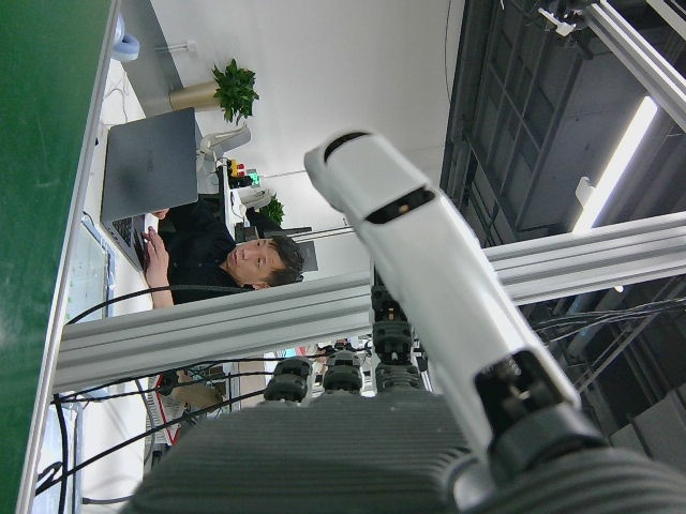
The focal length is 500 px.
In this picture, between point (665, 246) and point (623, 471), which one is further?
point (665, 246)

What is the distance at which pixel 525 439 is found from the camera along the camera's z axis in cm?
9.3

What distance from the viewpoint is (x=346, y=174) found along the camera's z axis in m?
0.148

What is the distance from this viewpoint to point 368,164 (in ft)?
0.468

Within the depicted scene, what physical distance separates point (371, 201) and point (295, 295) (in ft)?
1.277

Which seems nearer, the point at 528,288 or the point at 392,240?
the point at 392,240

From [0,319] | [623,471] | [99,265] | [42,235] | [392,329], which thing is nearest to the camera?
[623,471]

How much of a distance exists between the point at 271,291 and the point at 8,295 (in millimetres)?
250

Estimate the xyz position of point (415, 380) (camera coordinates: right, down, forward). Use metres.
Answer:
(0.028, 0.048, 0.197)

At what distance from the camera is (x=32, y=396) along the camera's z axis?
30.9 cm

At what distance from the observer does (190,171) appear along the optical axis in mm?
1146

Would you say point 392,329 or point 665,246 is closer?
point 392,329

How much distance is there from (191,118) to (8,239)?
99.7cm

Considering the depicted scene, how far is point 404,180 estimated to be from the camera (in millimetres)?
132

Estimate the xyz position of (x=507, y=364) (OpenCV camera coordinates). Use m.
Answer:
(0.033, 0.021, 0.102)

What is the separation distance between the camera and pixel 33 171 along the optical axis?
1.160 feet

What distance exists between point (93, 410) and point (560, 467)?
3.285 feet

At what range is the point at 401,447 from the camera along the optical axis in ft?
0.333

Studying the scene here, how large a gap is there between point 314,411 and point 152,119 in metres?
1.287

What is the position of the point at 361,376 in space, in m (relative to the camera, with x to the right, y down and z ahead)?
(0.008, 0.053, 0.227)

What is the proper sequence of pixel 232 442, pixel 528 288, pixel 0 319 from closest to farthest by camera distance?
1. pixel 232 442
2. pixel 0 319
3. pixel 528 288

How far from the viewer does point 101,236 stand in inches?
40.32
